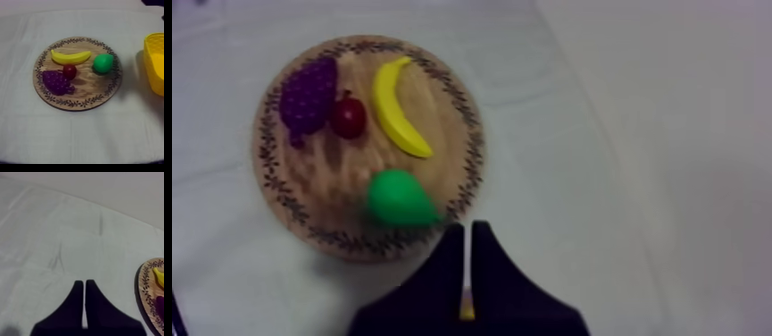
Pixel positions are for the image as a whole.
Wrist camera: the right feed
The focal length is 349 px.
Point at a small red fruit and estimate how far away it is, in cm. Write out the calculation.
Pixel: (348, 116)
Endpoints: (348, 96), (348, 139)
Apparent size = 139 - 96 = 43 px
Physical size ≈ 5.0 cm
Depth = focal length × physical size / apparent size = 349 × 5.0 / 43 = 40.6 cm
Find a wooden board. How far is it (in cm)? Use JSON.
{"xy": [328, 183], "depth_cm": 38.9}
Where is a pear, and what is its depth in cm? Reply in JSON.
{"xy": [397, 198], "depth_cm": 36.1}
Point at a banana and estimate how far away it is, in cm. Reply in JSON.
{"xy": [397, 105], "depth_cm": 41.4}
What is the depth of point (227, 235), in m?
0.324
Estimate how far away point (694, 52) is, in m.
0.436
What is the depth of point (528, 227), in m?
0.473
